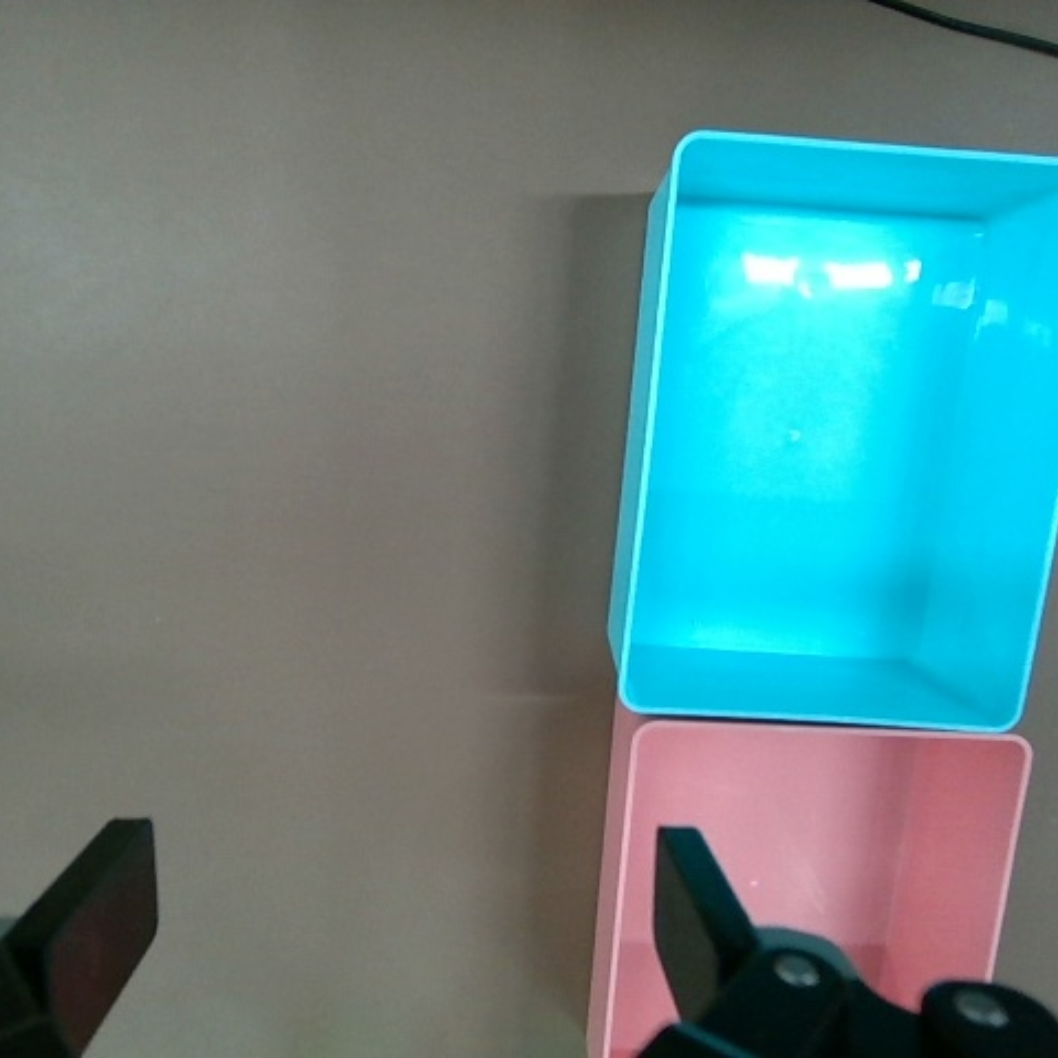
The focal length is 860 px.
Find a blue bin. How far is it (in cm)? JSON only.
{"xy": [871, 318], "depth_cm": 55.5}
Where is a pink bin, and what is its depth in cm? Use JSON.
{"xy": [867, 838], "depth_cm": 61.7}
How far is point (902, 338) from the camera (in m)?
0.56
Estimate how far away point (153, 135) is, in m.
0.53
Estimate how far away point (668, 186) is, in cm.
46.0
